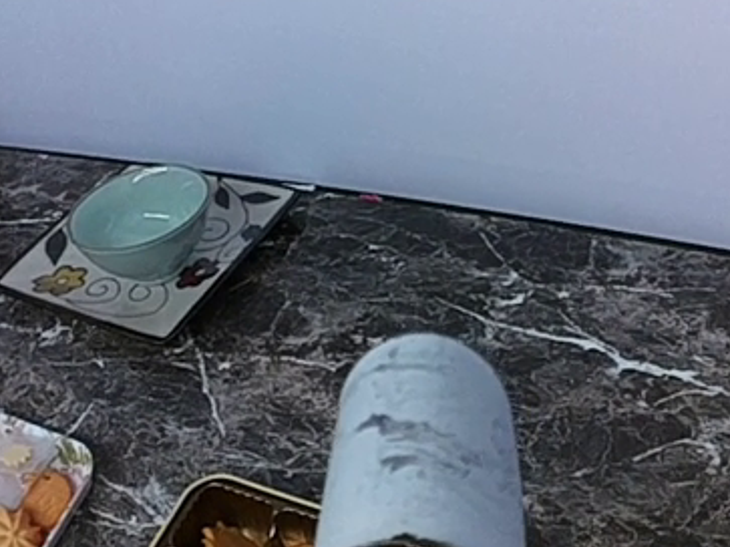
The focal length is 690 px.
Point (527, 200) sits 23.6 inches from the camera.
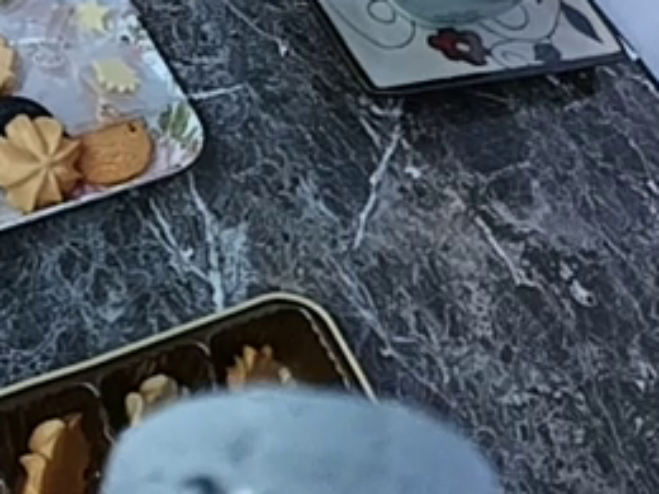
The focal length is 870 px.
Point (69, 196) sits 14.8 inches from the camera.
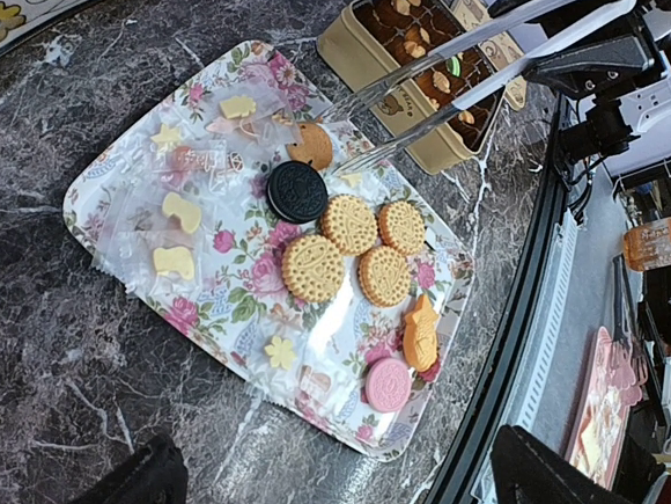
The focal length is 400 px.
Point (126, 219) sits 8.3 inches from the camera.
